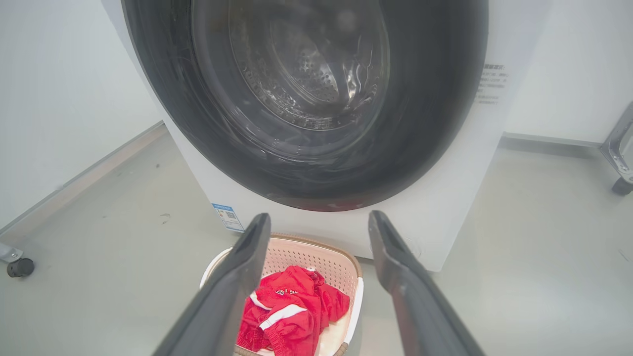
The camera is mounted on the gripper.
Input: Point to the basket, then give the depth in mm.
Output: [317, 256], 498 mm
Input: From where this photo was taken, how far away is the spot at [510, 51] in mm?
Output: 232 mm
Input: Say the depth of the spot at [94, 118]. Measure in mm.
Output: 818 mm
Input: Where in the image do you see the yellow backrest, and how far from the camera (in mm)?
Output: Not in frame
